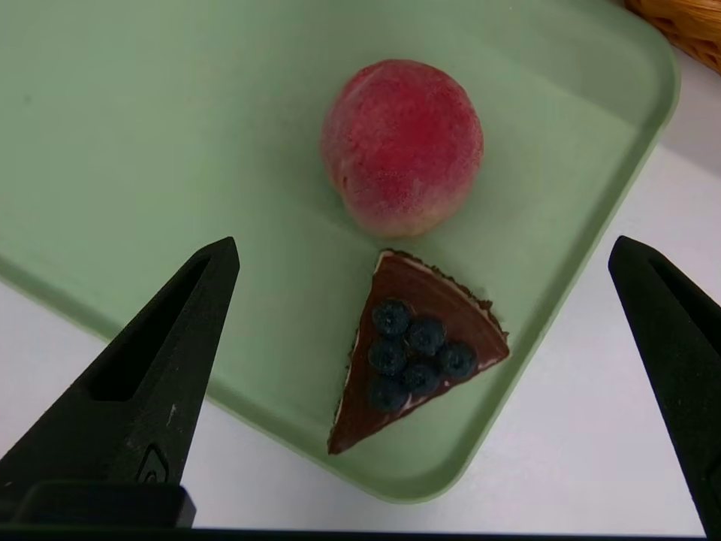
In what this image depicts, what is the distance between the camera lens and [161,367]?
8.0 centimetres

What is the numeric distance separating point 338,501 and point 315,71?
0.224 metres

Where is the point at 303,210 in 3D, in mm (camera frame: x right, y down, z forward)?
(-29, -31, 252)

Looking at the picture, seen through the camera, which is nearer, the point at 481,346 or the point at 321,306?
the point at 481,346

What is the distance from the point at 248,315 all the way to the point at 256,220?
1.96 inches

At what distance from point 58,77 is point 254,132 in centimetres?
10.7

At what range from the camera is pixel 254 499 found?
26.1 cm

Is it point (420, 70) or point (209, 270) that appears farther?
point (420, 70)

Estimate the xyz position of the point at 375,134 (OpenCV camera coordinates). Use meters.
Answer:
(0.006, -0.049, 0.177)

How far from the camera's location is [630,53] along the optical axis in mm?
238

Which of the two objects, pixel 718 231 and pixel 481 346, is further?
pixel 718 231

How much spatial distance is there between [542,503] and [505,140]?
19.0 cm

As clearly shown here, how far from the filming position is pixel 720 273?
242 mm

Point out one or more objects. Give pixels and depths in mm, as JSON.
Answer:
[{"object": "tray", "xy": [45, 113], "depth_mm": 260}, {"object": "peach", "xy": [403, 146], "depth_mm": 177}]

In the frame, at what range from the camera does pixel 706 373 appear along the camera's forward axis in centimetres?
7.7

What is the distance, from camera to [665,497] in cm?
24.7

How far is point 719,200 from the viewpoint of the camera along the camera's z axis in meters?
0.240

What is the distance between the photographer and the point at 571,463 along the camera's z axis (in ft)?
0.819
